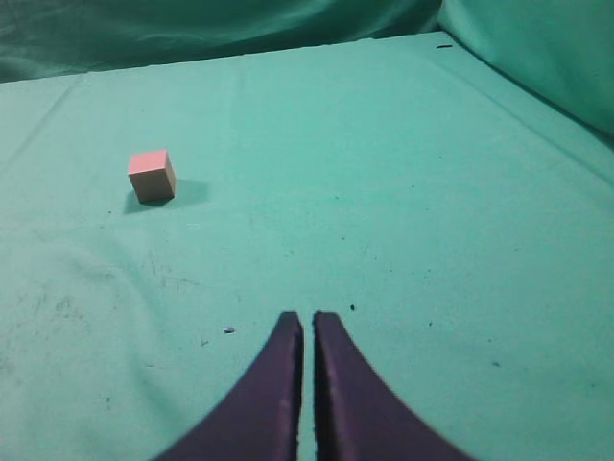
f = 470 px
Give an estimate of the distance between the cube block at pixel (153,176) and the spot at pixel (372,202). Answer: 167 millimetres
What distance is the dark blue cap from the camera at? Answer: Dark blue cap not found
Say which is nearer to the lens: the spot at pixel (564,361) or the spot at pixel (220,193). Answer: The spot at pixel (564,361)
